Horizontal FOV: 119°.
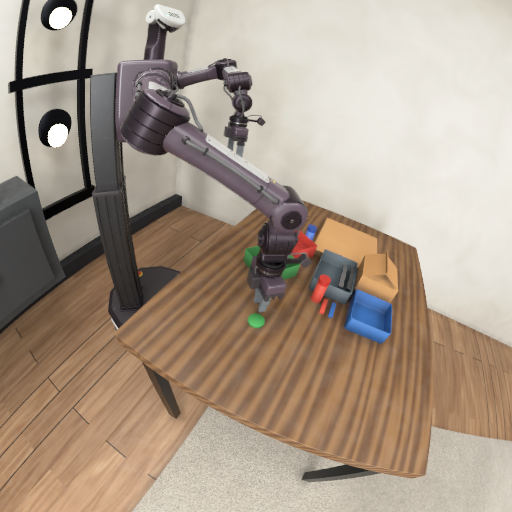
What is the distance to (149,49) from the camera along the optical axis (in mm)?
539

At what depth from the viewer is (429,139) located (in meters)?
1.282

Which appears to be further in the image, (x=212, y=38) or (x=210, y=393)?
(x=212, y=38)

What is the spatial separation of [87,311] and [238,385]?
4.586ft

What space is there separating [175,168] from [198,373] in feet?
7.646

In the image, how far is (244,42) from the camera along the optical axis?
1.434 metres

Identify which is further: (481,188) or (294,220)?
(481,188)

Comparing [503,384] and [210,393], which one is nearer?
[210,393]

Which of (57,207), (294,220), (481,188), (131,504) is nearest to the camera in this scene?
(294,220)

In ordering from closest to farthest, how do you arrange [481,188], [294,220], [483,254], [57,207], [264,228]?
[294,220]
[264,228]
[57,207]
[481,188]
[483,254]

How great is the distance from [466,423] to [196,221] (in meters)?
2.952

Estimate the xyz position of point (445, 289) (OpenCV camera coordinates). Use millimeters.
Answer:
(1705, 301, 1742)

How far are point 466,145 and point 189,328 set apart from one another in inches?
78.17

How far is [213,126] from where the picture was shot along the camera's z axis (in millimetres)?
1960

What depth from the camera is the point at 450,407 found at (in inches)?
43.73

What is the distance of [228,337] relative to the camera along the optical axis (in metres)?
0.566

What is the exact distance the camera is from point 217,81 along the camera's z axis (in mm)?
1710

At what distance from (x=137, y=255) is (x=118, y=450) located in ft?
4.802

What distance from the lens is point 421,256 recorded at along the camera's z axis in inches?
68.12

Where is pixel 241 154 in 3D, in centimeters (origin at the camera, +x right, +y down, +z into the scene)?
(-5.0, -34.8, 79.4)

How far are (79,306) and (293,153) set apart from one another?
1.945 m

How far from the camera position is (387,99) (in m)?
1.281

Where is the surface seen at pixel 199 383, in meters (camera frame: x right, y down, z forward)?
(-0.119, 0.268, 0.460)
